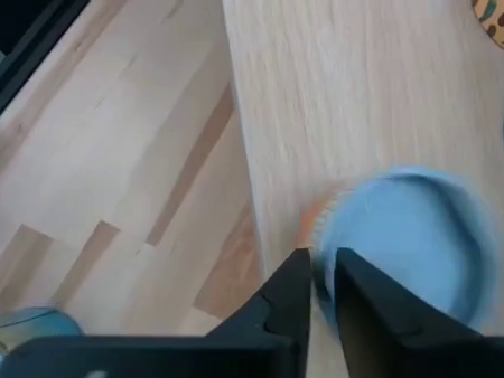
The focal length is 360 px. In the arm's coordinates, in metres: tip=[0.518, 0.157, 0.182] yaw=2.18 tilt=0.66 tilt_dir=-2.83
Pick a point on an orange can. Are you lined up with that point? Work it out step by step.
Orange can: pixel (316, 228)
Going straight down, the gripper lands at: (252, 286)
Offset right in the picture ≈ -0.001 m
Offset up in the picture ≈ 0.011 m
Picture right, in the arm's axes = (cos(yaw), sin(yaw)) = (cos(2.18), sin(2.18)) = (-0.572, 0.820)
Picture up, in the arm's axes = (-sin(yaw), cos(yaw)) = (-0.820, -0.572)
Move = offset right × picture right + offset up × picture up = -0.001 × (-0.572, 0.820) + 0.011 × (-0.820, -0.572) = (-0.008, -0.007) m
Goal = tip + move = (0.518, 0.157) + (-0.008, -0.007) = (0.510, 0.150) m
Distance to move = √((-0.008)² + (-0.007)²) = 0.011 m
Lined up (within 0.02 m)? 0.011 < 0.02, so yes
